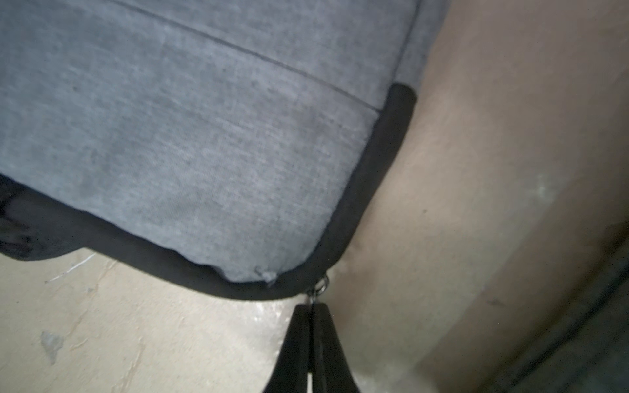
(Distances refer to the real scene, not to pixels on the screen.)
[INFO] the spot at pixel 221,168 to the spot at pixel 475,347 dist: 11.8 cm
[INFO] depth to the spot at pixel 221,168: 7.8 cm
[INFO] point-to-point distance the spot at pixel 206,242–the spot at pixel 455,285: 10.1 cm
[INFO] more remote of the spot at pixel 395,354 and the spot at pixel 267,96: The spot at pixel 395,354
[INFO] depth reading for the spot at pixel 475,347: 9.0 cm
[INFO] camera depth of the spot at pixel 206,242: 8.7 cm
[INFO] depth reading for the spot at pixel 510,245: 8.7 cm
